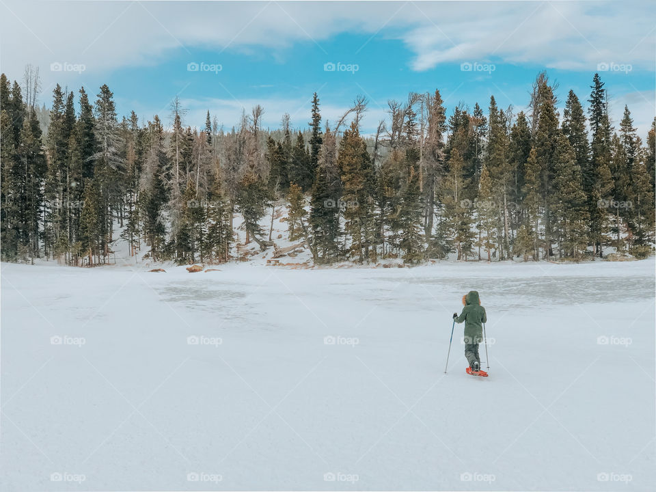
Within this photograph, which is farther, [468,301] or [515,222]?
[515,222]

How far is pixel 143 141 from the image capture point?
66.7m

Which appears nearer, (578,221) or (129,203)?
(578,221)

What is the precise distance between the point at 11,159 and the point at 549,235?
5726 centimetres

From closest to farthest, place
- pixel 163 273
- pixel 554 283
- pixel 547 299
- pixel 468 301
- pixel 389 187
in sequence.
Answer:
pixel 468 301 → pixel 547 299 → pixel 554 283 → pixel 163 273 → pixel 389 187

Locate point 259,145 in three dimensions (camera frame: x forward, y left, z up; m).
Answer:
(66.50, 10.55, 15.49)

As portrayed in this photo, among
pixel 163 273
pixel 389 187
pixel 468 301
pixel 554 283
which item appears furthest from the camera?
pixel 389 187

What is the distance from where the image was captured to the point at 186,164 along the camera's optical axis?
48281 millimetres

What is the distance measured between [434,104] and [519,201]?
43.4 ft

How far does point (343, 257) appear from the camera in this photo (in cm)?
4153

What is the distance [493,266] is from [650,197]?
18.5m

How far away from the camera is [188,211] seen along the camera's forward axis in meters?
42.9

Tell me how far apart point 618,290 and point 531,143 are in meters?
24.9

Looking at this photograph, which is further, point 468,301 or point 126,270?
point 126,270

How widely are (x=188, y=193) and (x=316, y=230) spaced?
1329 cm

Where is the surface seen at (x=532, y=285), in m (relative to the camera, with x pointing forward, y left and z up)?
(24.81, -11.73, -2.25)

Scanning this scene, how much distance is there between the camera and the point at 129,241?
50812 mm

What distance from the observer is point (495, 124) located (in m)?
47.0

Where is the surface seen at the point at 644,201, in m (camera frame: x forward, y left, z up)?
(40.25, -29.39, 4.10)

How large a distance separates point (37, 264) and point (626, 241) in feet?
196

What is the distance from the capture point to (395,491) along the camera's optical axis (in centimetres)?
428

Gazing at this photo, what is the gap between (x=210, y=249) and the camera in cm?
4325

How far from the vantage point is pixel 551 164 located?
4041 centimetres
